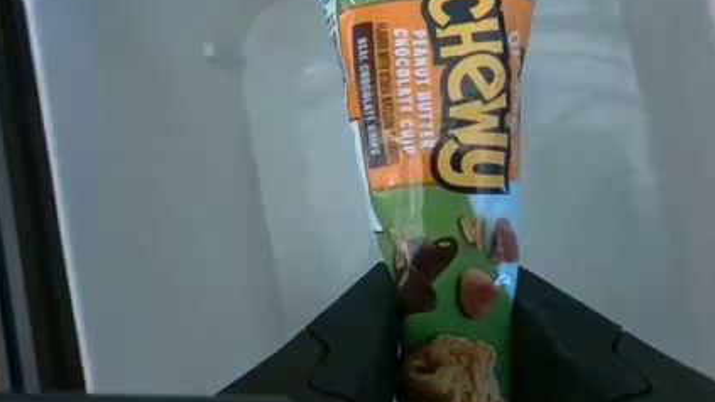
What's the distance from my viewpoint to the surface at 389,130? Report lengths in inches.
Approximately 3.5 inches
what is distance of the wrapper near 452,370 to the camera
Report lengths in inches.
Approximately 3.2 inches
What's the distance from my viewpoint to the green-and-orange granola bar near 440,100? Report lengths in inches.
Approximately 3.4 inches
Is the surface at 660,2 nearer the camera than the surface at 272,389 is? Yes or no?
No
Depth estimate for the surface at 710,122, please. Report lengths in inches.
Approximately 5.9 inches
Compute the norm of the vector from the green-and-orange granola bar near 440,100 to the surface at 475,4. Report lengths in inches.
Approximately 0.7 inches
